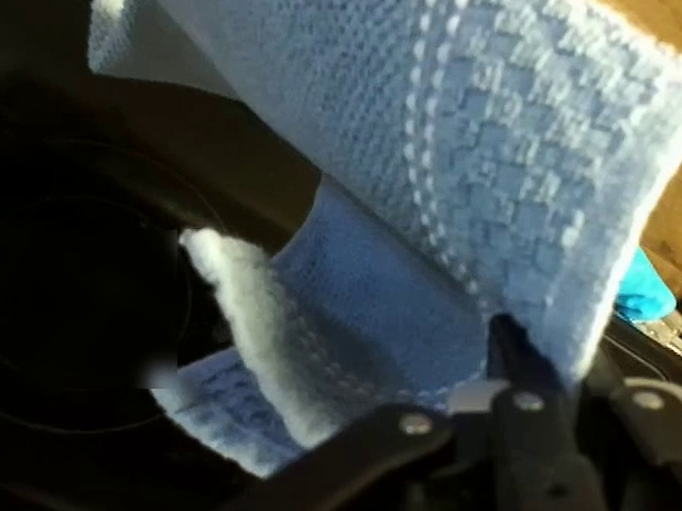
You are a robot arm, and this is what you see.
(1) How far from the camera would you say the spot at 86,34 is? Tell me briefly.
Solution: The z-distance from the camera to the spot at 86,34 is 555 millimeters.
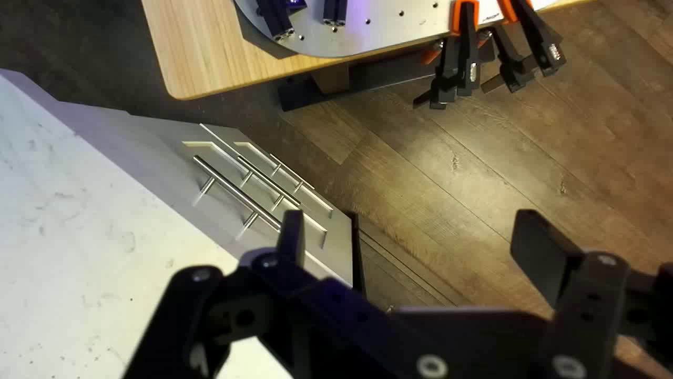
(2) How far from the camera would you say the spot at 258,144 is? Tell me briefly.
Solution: The z-distance from the camera to the spot at 258,144 is 1272 millimeters.
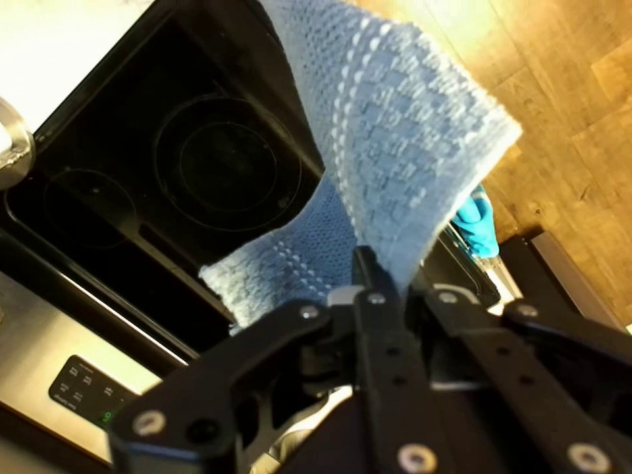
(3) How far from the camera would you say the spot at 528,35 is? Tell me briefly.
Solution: The z-distance from the camera to the spot at 528,35 is 1379 millimeters.
